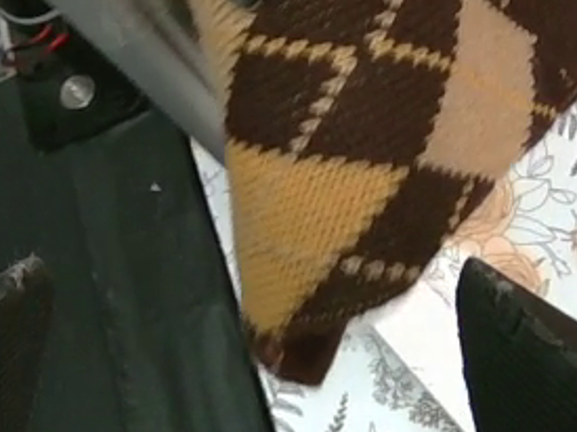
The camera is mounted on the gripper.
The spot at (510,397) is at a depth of 12 cm.
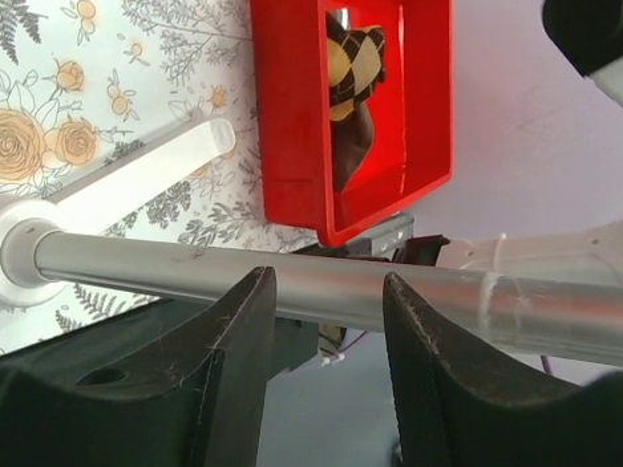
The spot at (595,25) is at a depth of 29 cm.
